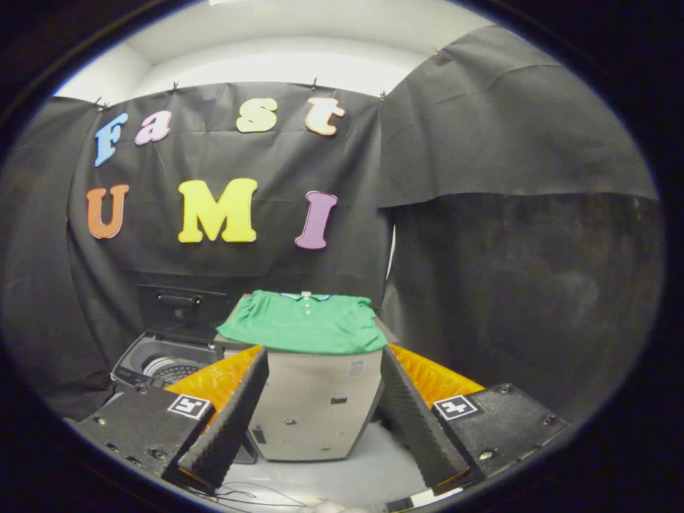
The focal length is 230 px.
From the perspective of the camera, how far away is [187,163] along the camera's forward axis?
0.759 metres

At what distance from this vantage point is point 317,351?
0.376m

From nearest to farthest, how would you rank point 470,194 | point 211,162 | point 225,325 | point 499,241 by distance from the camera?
point 225,325
point 499,241
point 470,194
point 211,162

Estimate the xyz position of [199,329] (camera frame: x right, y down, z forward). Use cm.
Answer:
(-46.3, 27.5, 60.7)

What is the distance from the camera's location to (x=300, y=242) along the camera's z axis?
98.1 cm

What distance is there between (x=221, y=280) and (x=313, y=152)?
770mm

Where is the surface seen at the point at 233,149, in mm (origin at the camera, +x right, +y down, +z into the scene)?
(-466, -538, 817)

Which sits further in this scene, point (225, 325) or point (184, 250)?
point (184, 250)

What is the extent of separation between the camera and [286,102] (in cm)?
84.4

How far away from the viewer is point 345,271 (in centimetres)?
103.0

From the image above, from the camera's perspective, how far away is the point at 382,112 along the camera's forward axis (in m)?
0.924

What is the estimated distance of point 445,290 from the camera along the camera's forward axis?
0.700m

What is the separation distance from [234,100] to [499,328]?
145.7 cm

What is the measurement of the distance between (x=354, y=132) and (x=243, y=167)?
0.561 m

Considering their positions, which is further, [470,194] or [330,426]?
[470,194]

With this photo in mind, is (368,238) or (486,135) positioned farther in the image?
(368,238)

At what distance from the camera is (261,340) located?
0.371m

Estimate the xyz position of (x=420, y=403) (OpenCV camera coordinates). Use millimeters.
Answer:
(36, 75, 77)

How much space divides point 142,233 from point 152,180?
0.284 m

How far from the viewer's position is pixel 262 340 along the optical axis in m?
0.371

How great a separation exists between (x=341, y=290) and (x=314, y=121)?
0.929 meters

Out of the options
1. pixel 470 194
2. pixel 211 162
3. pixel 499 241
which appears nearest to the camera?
pixel 499 241

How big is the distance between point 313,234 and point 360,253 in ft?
0.761
